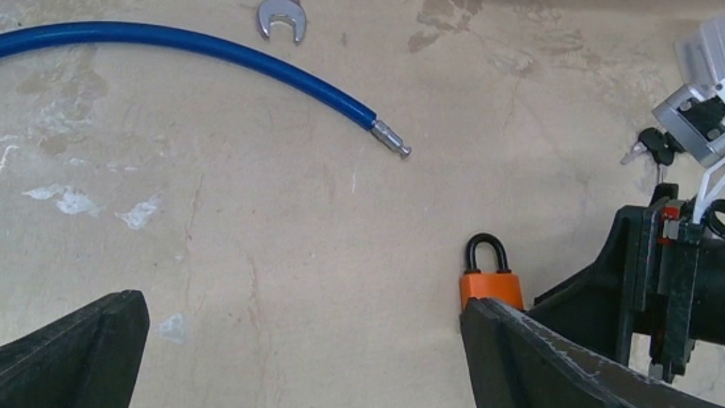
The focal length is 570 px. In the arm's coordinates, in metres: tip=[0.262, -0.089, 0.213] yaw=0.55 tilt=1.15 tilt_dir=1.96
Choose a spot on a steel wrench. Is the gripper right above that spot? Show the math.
Steel wrench: pixel (280, 7)
Where the gripper would land: (197, 344)
Error right in the picture: about 0.040 m
Error up in the picture: about 0.229 m
Picture right, in the arm's axes = (cos(yaw), sin(yaw)) = (cos(0.55), sin(0.55)) = (0.853, 0.523)
Picture up, in the arm's axes = (-sin(yaw), cos(yaw)) = (-0.523, 0.853)
Move = error right * picture right + error up * picture up = 0.040 * (0.853, 0.523) + 0.229 * (-0.523, 0.853) = (-0.086, 0.216) m
New position = tip + move = (0.262, -0.089) + (-0.086, 0.216) = (0.176, 0.127) m
Distance to move = sqrt((-0.086)^2 + 0.216^2) = 0.232 m
Lined up (within 0.02 m)? 0.232 >= 0.02, so no
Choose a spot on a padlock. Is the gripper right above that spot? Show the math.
Padlock: pixel (482, 284)
Where the gripper would land: (197, 344)
Error right in the picture: about 0.187 m
Error up in the picture: about 0.043 m
Picture right, in the arm's axes = (cos(yaw), sin(yaw)) = (cos(0.55), sin(0.55)) = (0.853, 0.523)
Picture up, in the arm's axes = (-sin(yaw), cos(yaw)) = (-0.523, 0.853)
Move = error right * picture right + error up * picture up = 0.187 * (0.853, 0.523) + 0.043 * (-0.523, 0.853) = (0.137, 0.134) m
New position = tip + move = (0.262, -0.089) + (0.137, 0.134) = (0.399, 0.045) m
Distance to move = sqrt(0.137^2 + 0.134^2) = 0.192 m
Lined up (within 0.02 m)? 0.192 >= 0.02, so no
